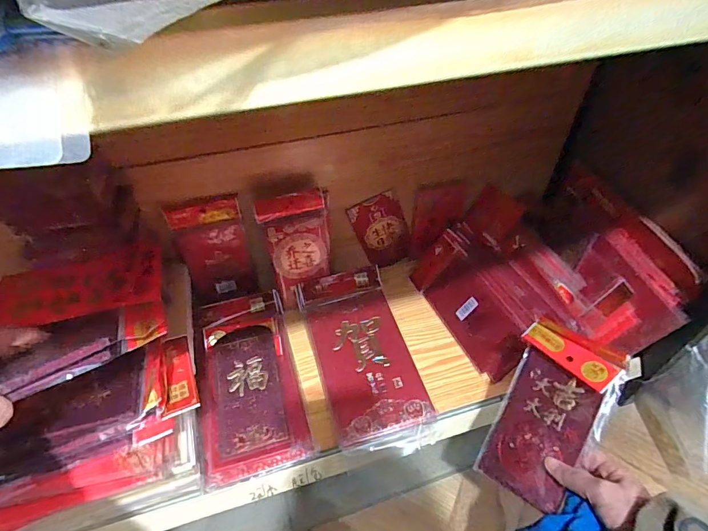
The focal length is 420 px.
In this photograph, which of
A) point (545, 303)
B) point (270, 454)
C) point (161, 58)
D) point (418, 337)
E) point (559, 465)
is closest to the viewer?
point (161, 58)

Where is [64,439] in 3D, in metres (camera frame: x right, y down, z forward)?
(-0.277, 0.167, 0.397)

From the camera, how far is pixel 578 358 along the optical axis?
0.46 metres

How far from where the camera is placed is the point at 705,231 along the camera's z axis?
52.4 cm

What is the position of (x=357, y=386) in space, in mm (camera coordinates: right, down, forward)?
(4, 166, 569)

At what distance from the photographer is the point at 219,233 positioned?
2.011 feet

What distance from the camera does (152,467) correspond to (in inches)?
16.49

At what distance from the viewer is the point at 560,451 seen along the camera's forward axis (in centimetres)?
44.3

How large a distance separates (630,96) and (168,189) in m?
0.65

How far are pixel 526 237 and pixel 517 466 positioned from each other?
13.75 inches

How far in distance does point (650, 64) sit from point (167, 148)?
639 millimetres

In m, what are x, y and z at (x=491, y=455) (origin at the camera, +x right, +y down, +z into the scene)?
(0.159, 0.220, 0.481)

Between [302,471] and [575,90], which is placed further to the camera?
[575,90]

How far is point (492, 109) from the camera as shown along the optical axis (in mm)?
644

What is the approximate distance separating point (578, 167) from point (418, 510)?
1.942ft

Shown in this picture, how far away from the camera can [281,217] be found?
1.942 ft

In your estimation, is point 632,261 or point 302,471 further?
point 632,261

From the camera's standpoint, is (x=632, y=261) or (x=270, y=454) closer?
(x=270, y=454)

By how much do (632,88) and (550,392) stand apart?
17.44 inches

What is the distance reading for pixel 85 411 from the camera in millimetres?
420

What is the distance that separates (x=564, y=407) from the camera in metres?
0.46

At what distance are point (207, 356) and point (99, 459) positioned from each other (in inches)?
7.54

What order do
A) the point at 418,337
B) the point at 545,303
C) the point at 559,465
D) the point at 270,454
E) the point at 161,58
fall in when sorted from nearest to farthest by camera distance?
the point at 161,58, the point at 559,465, the point at 270,454, the point at 545,303, the point at 418,337
